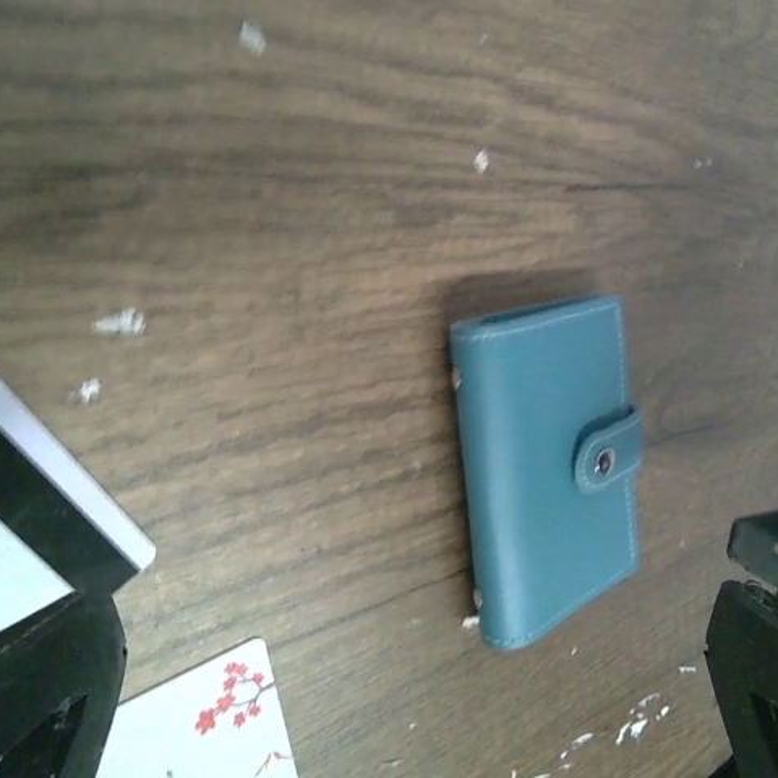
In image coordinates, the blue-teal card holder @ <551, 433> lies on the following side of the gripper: right.
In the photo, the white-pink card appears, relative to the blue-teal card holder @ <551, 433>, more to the left.
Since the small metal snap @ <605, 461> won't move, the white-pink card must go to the right in the image to meet it.
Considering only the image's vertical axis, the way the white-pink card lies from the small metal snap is down.
